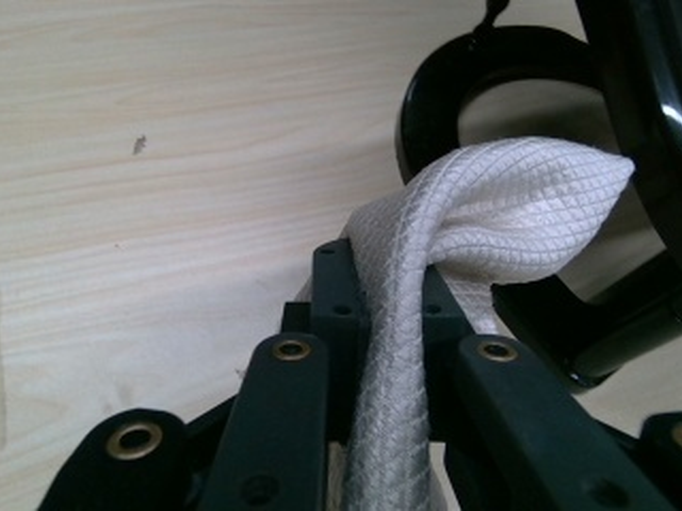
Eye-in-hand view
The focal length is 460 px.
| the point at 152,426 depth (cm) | 6 |
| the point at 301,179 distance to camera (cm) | 28 |
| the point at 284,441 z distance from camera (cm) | 6 |
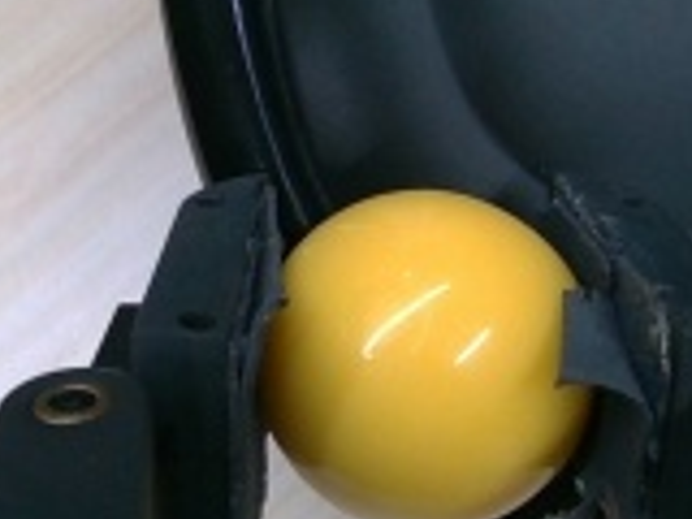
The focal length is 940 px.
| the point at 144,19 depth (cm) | 26 |
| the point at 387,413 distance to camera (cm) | 9 |
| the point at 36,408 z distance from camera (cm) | 7 |
